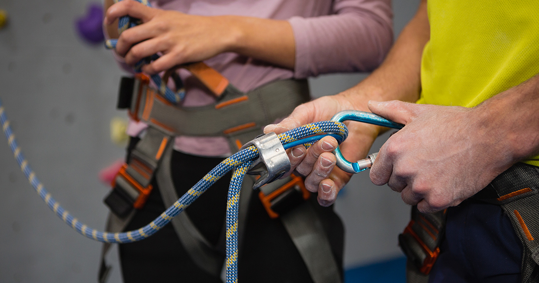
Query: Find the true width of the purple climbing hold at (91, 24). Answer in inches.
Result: Around 2.6 inches, I'd say.
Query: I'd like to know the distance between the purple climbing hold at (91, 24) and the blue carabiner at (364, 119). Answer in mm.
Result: I get 840 millimeters.
